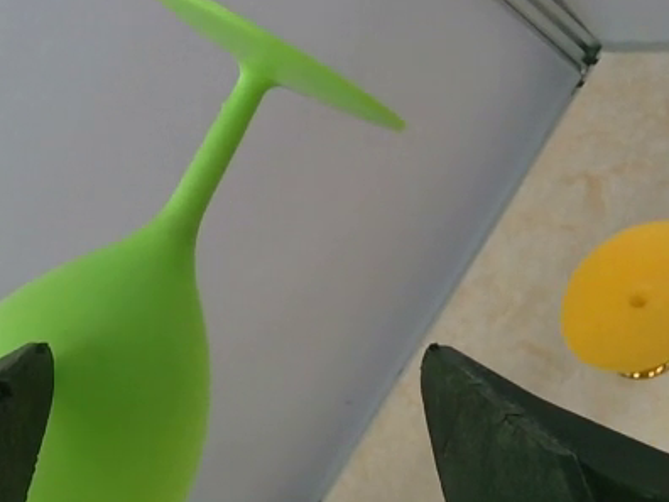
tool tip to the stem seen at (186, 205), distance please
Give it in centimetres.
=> 4.7 cm
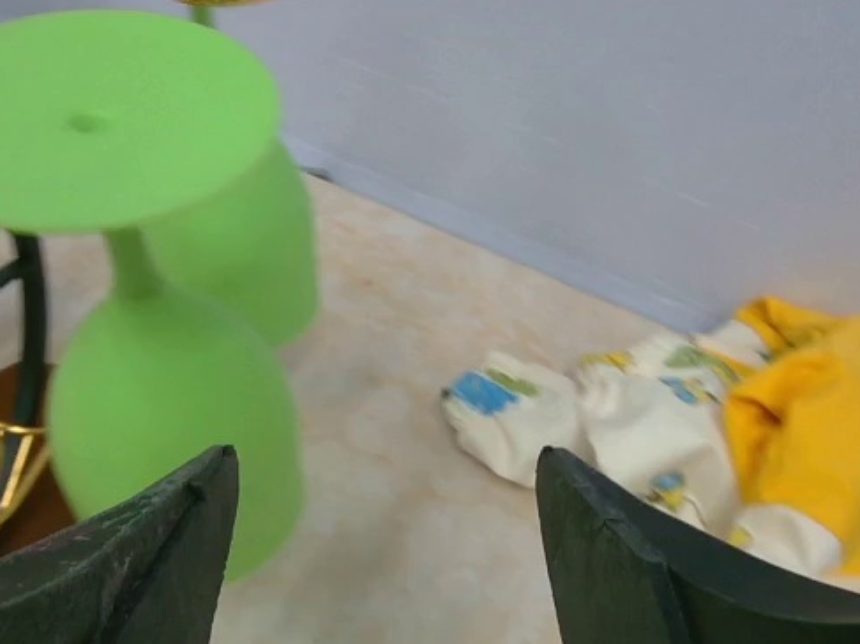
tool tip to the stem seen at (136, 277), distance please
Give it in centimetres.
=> 8.7 cm
